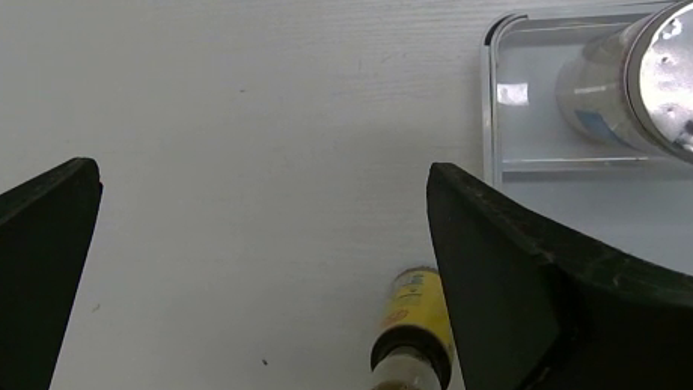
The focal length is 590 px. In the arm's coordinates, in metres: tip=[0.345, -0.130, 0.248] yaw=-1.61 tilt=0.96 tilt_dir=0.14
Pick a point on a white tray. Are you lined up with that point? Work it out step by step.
White tray: pixel (681, 216)
Going straight down, the gripper lands at: (371, 153)
Gap right in the image: about 0.170 m
Gap up in the image: about -0.033 m
Image right, in the arm's axes = (cos(yaw), sin(yaw)) = (cos(-1.61), sin(-1.61)) = (-0.039, -0.999)
Image up, in the arm's axes = (-sin(yaw), cos(yaw)) = (0.999, -0.039)
Move = gap right * image right + gap up * image up = 0.170 * (-0.039, -0.999) + (-0.033) * (0.999, -0.039) = (-0.040, -0.169) m
New position = tip + move = (0.345, -0.130) + (-0.040, -0.169) = (0.305, -0.299) m
Length of the move = sqrt((-0.040)^2 + (-0.169)^2) = 0.174 m
Lined up (within 0.02 m)? 0.174 >= 0.02, so no
